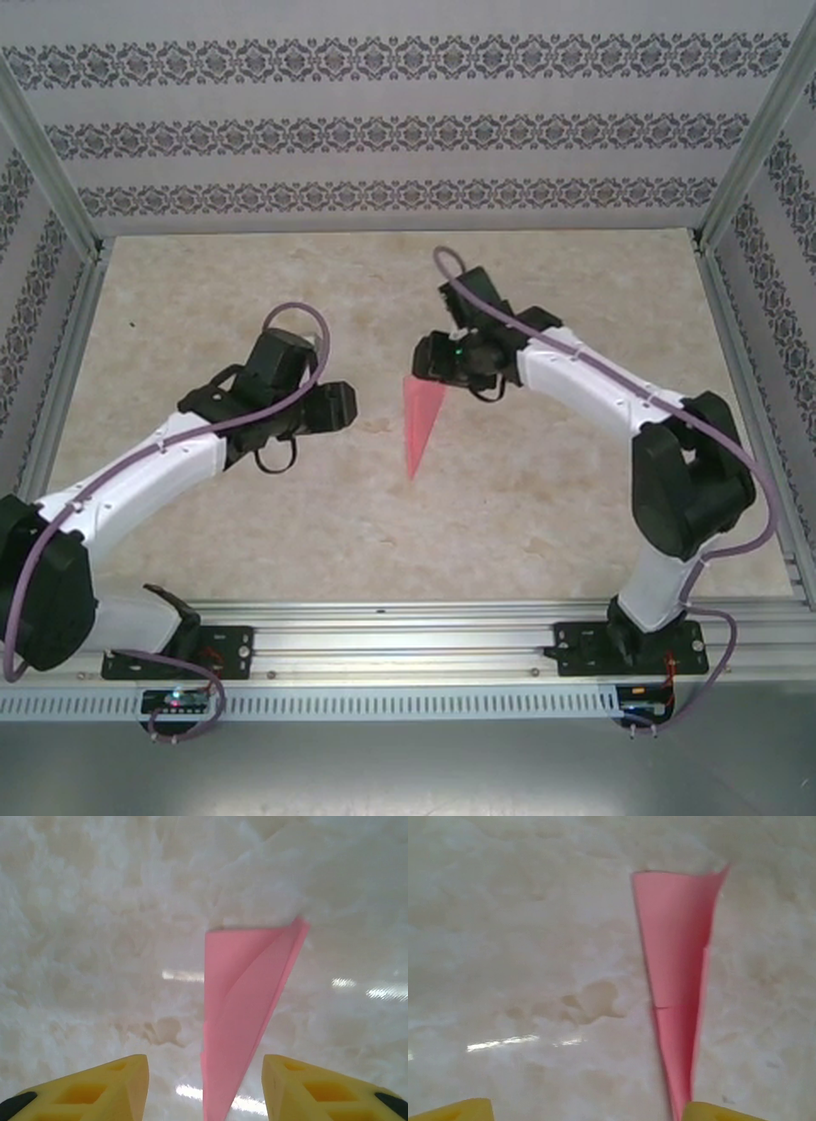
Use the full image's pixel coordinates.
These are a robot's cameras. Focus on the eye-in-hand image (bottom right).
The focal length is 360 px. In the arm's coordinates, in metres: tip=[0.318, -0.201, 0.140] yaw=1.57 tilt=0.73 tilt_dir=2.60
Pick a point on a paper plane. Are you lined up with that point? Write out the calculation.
Paper plane: pixel (676, 983)
Spot straight below the gripper: (495, 1075)
Gap right in the image ≈ 0.127 m
Gap up in the image ≈ 0.062 m
Image right, in the arm's axes = (cos(yaw), sin(yaw)) = (cos(1.57), sin(1.57)) = (0.001, 1.000)
Image up, in the arm's axes = (-sin(yaw), cos(yaw)) = (-1.000, 0.001)
Move = gap right * image right + gap up * image up = 0.127 * (0.001, 1.000) + 0.062 * (-1.000, 0.001) = (-0.062, 0.127) m
New position = tip + move = (0.318, -0.201) + (-0.062, 0.127) = (0.256, -0.074) m
Distance to move = sqrt((-0.062)^2 + 0.127^2) = 0.141 m
Lined up (within 0.02 m)? 0.141 >= 0.02, so no
